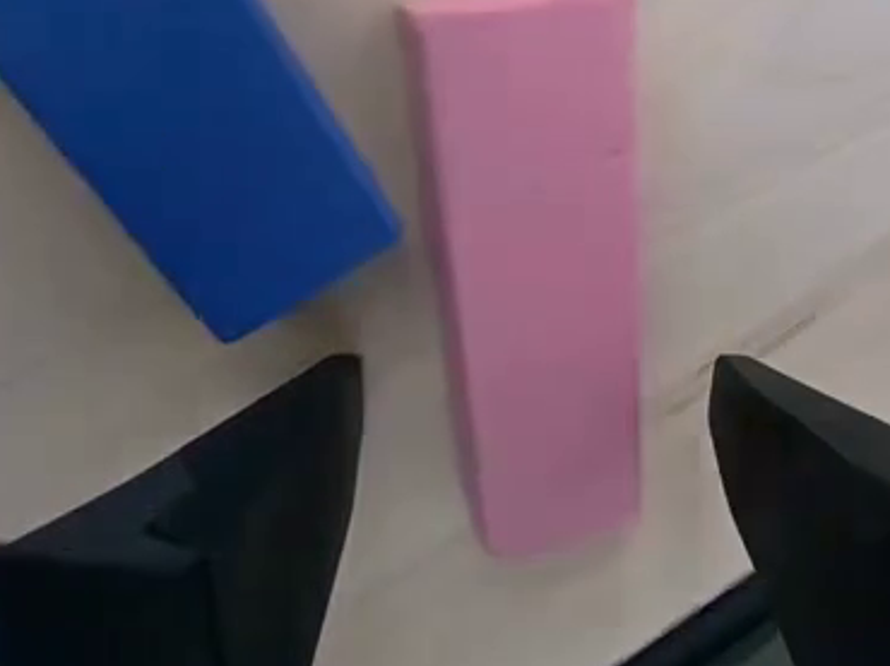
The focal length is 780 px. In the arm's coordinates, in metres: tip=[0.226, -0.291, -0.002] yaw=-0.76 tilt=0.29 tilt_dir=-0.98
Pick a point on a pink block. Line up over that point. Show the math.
Pink block: pixel (530, 253)
Spot straight below the gripper: (546, 394)
Offset right in the image ~ -0.004 m
Offset up in the image ~ 0.023 m
Image right, in the arm's axes = (cos(yaw), sin(yaw)) = (cos(-0.76), sin(-0.76)) = (0.725, -0.689)
Image up, in the arm's axes = (-sin(yaw), cos(yaw)) = (0.689, 0.725)
Move = offset right * image right + offset up * image up = -0.004 * (0.725, -0.689) + 0.023 * (0.689, 0.725) = (0.013, 0.019) m
Target = tip + move = (0.226, -0.291) + (0.013, 0.019) = (0.239, -0.272) m
Distance to move = sqrt(0.013**2 + 0.019**2) = 0.023 m
Lined up before the move (within 0.02 m)? 0.023 >= 0.02, so no
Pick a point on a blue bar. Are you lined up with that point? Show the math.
Blue bar: pixel (97, 49)
Spot straight below the gripper: (546, 394)
Offset right in the image ~ -0.048 m
Offset up in the image ~ 0.051 m
Image right, in the arm's axes = (cos(yaw), sin(yaw)) = (cos(-0.76), sin(-0.76)) = (0.725, -0.689)
Image up, in the arm's axes = (-sin(yaw), cos(yaw)) = (0.689, 0.725)
Move = offset right * image right + offset up * image up = -0.048 * (0.725, -0.689) + 0.051 * (0.689, 0.725) = (0.000, 0.070) m
Target = tip + move = (0.226, -0.291) + (0.000, 0.070) = (0.226, -0.221) m
Distance to move = sqrt(0.000**2 + 0.070**2) = 0.070 m
Lined up (within 0.02 m)? 0.070 >= 0.02, so no
